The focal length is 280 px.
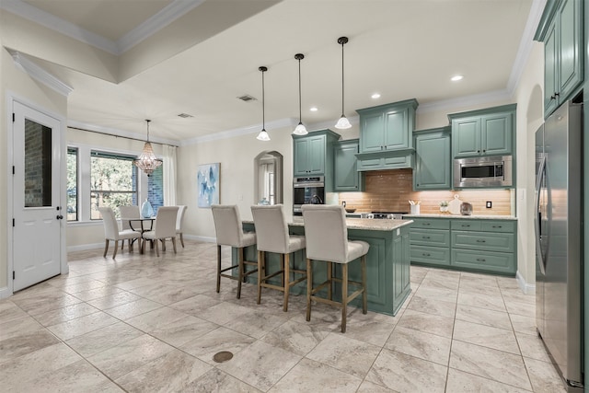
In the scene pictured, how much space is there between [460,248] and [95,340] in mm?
4519

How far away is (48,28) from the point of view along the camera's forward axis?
3.27 meters

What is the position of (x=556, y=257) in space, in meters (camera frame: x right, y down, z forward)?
(1.62, 0.38, 1.75)

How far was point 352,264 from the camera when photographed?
2887 mm

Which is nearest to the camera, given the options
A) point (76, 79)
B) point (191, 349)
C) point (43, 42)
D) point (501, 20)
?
point (191, 349)

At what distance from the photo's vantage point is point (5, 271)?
3182 millimetres

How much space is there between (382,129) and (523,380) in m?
4.01

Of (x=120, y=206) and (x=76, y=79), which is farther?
(x=120, y=206)

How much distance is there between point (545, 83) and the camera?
219 centimetres

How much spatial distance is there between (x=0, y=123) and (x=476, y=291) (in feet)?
18.8

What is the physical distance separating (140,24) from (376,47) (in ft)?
9.06

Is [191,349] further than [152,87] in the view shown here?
No

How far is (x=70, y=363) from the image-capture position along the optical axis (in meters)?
1.92

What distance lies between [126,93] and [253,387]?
4.56 metres

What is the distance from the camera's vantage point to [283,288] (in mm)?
2814

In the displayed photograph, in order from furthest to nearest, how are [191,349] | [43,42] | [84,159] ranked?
[84,159]
[43,42]
[191,349]

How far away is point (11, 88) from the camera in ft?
10.6

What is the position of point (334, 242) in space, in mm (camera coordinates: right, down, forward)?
(343, 394, 2422)

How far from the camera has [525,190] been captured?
3.42 metres

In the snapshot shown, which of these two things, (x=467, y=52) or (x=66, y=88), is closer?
(x=467, y=52)

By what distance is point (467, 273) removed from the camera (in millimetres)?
4152

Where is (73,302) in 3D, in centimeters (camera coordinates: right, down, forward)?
(-239, 114, 305)

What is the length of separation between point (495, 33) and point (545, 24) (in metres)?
0.89
